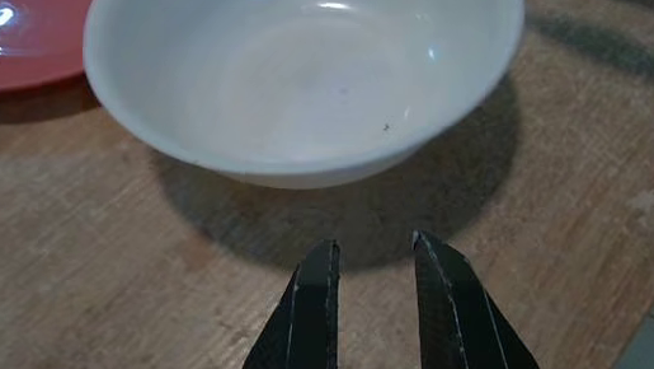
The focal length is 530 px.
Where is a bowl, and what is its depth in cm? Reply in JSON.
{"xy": [293, 33], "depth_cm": 24.6}
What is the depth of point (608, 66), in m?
0.228
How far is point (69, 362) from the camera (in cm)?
17.2
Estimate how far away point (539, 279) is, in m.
0.178
